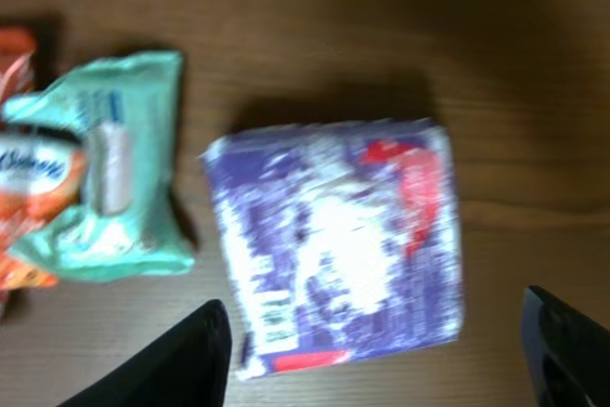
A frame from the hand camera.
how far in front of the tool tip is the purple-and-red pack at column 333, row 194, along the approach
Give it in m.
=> 0.104
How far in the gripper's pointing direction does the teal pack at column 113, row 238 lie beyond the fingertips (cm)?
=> 9.4
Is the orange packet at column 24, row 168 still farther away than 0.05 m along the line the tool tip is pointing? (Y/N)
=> Y.
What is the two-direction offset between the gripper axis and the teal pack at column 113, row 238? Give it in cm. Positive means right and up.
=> [-12.3, -3.6]
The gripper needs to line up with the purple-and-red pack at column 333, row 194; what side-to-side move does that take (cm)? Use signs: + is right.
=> -1.5
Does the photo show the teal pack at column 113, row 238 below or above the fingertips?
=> Above.
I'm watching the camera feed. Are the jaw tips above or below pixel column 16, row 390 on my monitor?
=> Above.
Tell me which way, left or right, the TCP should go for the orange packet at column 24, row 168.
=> left
